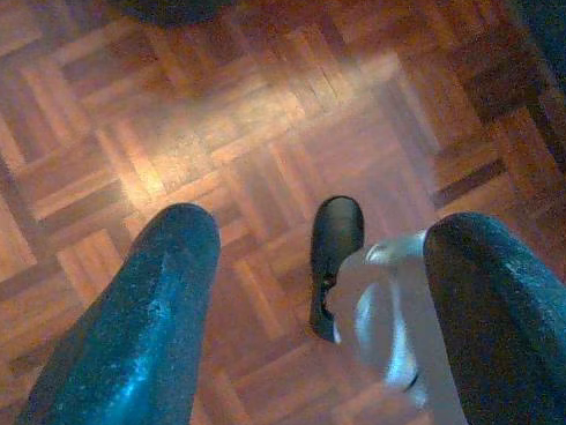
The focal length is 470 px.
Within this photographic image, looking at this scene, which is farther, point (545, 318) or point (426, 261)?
point (426, 261)

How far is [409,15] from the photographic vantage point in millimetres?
687

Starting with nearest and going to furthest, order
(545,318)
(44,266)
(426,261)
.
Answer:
1. (545,318)
2. (426,261)
3. (44,266)

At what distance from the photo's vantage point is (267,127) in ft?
2.198

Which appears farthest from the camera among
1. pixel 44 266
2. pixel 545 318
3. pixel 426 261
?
pixel 44 266

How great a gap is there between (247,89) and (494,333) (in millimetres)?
634

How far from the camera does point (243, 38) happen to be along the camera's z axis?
672 millimetres

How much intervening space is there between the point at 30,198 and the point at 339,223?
1.416 ft

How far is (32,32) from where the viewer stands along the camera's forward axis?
0.665 meters

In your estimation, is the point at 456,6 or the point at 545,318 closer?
the point at 545,318

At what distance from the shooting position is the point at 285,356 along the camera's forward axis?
0.664 m

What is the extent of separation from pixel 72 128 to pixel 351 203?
1.340 ft

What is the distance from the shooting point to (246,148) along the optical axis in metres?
0.669

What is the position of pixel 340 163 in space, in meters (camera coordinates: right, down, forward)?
(0.081, -0.070, 0.672)

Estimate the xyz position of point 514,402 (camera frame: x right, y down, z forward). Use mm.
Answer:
(33, 27, 67)

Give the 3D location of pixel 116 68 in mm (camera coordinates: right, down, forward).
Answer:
(-239, -206, 667)

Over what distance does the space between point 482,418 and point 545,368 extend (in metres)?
0.023

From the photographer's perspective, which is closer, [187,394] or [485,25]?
[187,394]

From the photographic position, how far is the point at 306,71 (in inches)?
26.56

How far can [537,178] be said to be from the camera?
69.0 centimetres

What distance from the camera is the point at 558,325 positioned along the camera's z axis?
63mm

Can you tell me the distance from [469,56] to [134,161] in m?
0.515

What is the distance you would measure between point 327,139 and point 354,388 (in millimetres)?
360
